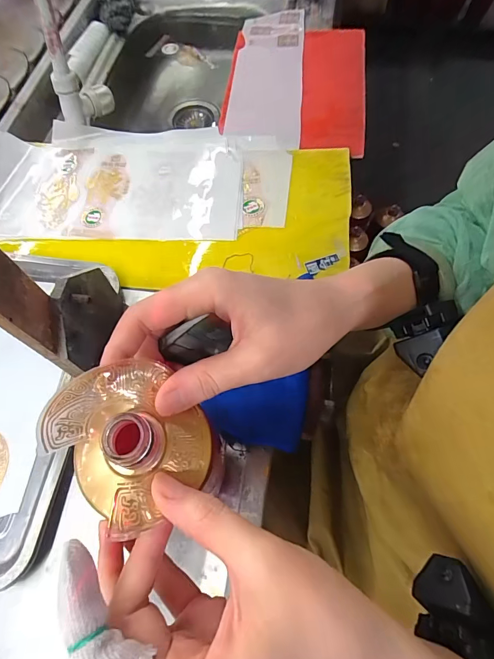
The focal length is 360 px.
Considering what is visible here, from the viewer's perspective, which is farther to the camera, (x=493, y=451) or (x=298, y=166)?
(x=298, y=166)

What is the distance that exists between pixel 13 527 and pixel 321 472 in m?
0.319

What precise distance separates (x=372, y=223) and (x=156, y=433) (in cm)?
103.9

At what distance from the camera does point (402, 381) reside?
0.338m

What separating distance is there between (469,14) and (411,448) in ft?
8.750

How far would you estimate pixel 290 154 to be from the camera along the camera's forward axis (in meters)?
0.522

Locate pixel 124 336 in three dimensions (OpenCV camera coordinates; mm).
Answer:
(-66, 4, 184)

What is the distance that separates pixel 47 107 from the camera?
56.3 cm

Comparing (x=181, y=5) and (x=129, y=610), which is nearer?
(x=129, y=610)

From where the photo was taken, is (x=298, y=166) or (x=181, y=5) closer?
(x=298, y=166)

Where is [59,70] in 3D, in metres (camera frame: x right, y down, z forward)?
(-0.261, -0.354, 0.472)

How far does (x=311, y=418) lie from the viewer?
1.086 feet

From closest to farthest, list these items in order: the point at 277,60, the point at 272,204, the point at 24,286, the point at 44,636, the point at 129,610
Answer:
the point at 129,610 → the point at 24,286 → the point at 44,636 → the point at 272,204 → the point at 277,60

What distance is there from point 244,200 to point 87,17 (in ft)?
1.773

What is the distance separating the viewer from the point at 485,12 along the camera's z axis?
2.096 metres

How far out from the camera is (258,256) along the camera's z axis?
44.9 cm

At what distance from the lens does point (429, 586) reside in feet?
0.786

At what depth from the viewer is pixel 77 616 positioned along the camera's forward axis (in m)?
0.136

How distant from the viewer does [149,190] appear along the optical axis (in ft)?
1.655

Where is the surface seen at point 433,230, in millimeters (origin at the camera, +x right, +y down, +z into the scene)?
(142, -77, 304)

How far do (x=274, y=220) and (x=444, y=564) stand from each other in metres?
0.382

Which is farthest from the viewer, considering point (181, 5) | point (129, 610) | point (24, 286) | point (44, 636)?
point (181, 5)

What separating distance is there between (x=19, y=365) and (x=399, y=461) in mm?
384
